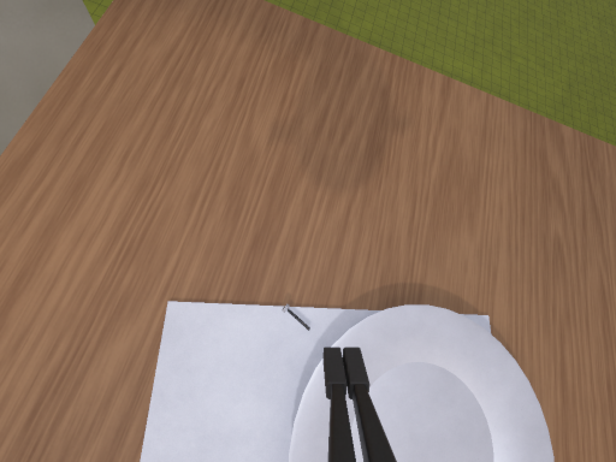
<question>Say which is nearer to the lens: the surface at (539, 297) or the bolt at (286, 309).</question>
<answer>The bolt at (286, 309).</answer>
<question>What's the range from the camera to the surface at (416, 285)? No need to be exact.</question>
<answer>About 27 cm.</answer>
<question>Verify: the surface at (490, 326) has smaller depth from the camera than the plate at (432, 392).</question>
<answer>No</answer>
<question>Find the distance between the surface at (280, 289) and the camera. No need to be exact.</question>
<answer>Approximately 24 cm.</answer>
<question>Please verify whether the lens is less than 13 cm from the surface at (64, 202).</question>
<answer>No</answer>
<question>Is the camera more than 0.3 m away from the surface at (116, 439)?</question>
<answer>No</answer>
